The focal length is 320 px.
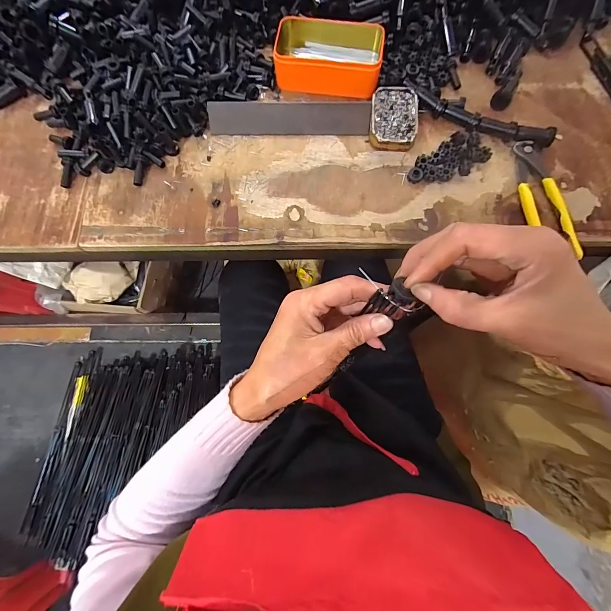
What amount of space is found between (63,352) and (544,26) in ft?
4.730

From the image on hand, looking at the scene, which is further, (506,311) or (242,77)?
(242,77)

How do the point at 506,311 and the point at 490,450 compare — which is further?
the point at 490,450

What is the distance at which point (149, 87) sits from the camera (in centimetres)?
42.0

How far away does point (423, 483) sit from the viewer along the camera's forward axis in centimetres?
41.3

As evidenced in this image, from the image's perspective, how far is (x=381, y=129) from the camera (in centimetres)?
42.8

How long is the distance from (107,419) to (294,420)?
2.565 feet

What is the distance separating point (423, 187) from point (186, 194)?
0.314 metres

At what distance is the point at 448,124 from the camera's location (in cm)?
44.2

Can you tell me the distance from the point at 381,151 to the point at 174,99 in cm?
27.8

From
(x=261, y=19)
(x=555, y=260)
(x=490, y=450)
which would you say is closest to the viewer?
(x=555, y=260)

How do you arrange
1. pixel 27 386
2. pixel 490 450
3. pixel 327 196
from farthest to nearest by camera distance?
pixel 27 386 → pixel 490 450 → pixel 327 196

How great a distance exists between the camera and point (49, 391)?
1.095m

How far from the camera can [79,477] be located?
36.51 inches

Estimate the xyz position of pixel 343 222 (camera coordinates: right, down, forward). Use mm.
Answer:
(49, -106, 415)

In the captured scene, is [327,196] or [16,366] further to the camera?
[16,366]

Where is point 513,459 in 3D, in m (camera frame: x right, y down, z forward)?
(0.341, 0.252, 0.528)

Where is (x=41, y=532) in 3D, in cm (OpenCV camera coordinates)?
(-77.3, 66.5, 94.2)

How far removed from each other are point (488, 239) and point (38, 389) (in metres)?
1.397

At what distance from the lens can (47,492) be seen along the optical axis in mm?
978

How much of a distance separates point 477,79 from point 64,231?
0.596m

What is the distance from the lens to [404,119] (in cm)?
43.0

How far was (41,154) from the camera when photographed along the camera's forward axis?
1.453 ft
